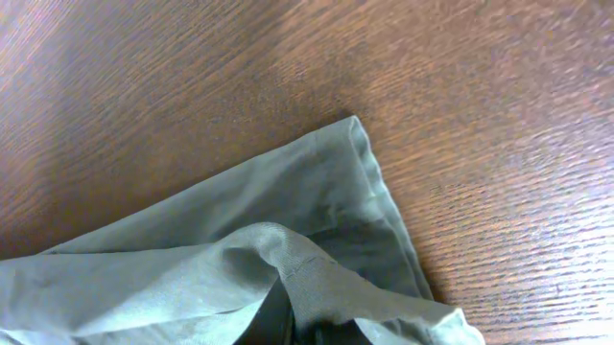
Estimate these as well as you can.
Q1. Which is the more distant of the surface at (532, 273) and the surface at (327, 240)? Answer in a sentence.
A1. That would be the surface at (327, 240).

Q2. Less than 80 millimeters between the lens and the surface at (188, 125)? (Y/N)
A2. N

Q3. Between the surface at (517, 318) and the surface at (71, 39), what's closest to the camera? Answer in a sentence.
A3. The surface at (517, 318) is the nearer one.

